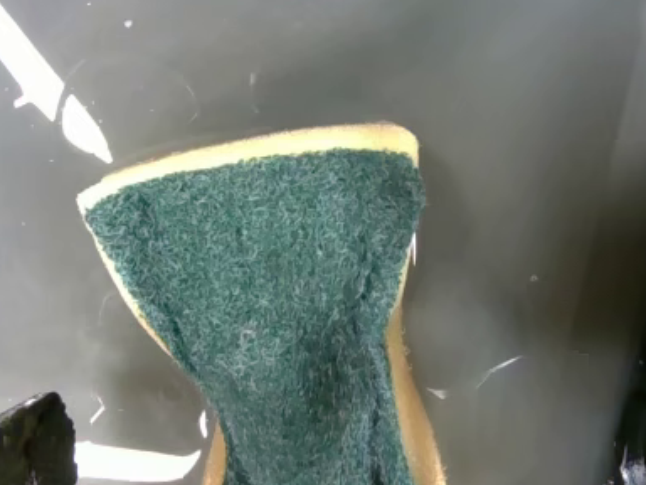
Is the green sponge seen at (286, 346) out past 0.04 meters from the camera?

Yes

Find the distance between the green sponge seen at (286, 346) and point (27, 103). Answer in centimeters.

Roughly 6.7 centimeters in a straight line.

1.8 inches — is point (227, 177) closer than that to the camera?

No

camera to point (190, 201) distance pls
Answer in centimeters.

8.5 centimeters, roughly.

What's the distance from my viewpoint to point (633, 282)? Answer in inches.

I'd say 4.6 inches.

